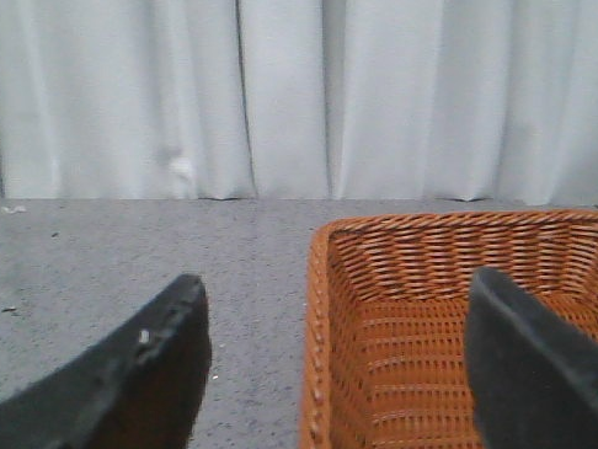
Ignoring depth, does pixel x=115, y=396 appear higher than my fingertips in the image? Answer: No.
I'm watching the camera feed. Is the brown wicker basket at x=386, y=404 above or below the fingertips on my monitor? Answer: Below.
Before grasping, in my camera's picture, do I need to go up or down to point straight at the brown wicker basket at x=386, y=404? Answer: Down.
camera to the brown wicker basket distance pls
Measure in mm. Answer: 368 millimetres.
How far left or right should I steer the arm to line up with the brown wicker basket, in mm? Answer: 33 millimetres right.
